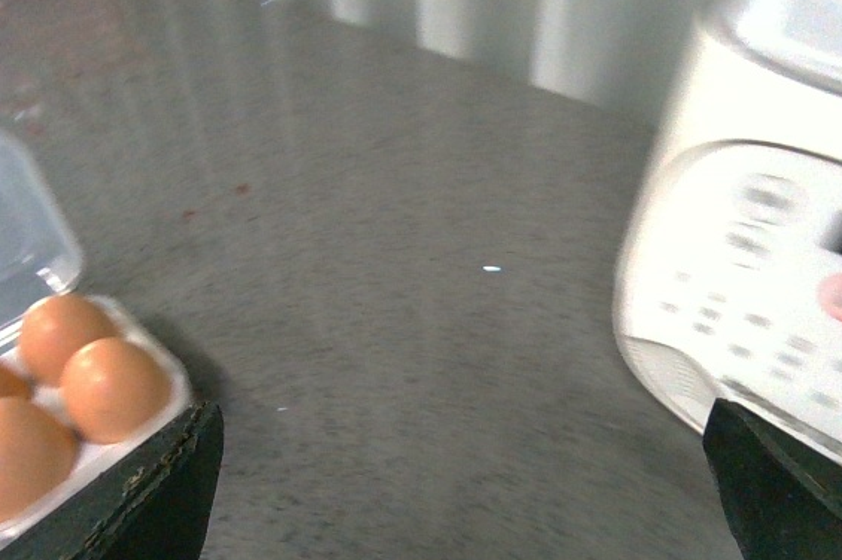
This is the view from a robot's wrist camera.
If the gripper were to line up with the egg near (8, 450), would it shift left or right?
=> left
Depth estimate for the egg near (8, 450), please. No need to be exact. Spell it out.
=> twenty-two centimetres
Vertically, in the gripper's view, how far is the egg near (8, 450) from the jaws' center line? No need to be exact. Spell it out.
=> down by nine centimetres
